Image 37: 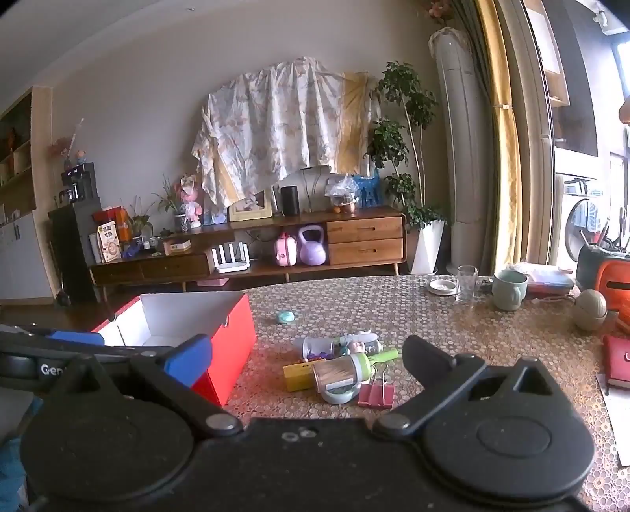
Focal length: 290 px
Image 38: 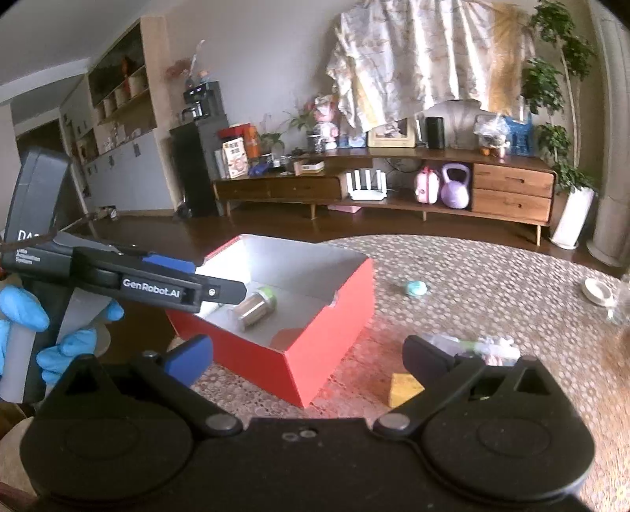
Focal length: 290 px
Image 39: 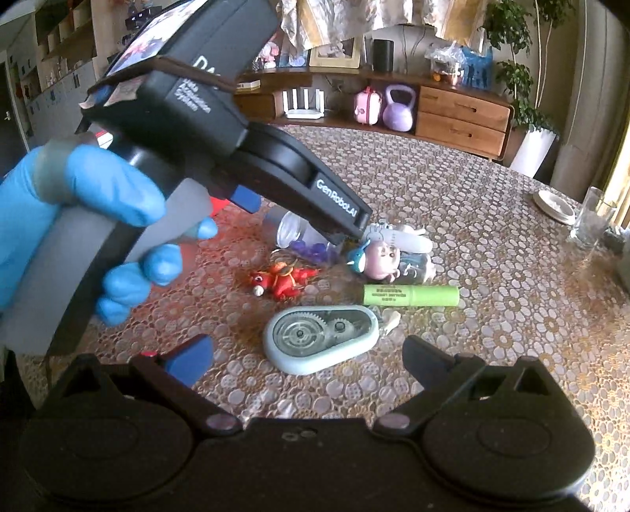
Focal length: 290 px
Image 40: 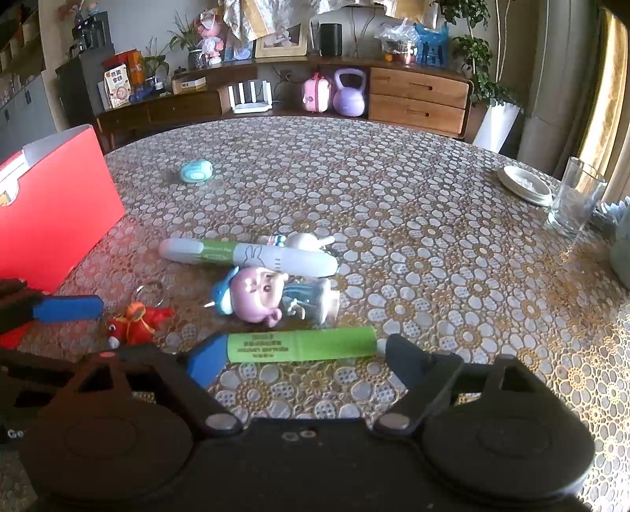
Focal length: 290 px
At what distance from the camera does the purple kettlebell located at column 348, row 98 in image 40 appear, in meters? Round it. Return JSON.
{"result_m": 1.30}

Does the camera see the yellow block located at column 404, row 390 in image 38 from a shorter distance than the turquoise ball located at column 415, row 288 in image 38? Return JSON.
{"result": true}

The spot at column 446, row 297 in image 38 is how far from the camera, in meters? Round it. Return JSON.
{"result_m": 0.47}

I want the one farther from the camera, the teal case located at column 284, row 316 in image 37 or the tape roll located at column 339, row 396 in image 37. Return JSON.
{"result": "teal case"}

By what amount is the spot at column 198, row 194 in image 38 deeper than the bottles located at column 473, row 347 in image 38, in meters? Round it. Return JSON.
{"result_m": 2.18}

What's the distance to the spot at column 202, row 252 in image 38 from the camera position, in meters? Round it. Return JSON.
{"result_m": 2.00}

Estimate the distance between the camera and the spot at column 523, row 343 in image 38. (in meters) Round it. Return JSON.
{"result_m": 0.34}

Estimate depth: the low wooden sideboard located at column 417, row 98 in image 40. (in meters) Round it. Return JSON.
{"result_m": 1.20}

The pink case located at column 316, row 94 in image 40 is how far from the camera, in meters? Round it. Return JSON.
{"result_m": 1.33}

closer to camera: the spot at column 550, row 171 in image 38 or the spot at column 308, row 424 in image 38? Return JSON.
{"result": "spot at column 308, row 424 in image 38"}

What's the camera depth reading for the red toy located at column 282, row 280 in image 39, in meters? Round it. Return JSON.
{"result_m": 0.24}

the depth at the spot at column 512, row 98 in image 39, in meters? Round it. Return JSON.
{"result_m": 1.14}

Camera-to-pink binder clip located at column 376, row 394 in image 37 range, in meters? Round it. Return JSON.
{"result_m": 0.38}

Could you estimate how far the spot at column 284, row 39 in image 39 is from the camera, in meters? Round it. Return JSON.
{"result_m": 1.46}

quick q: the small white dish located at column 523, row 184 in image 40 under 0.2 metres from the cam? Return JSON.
{"result": false}

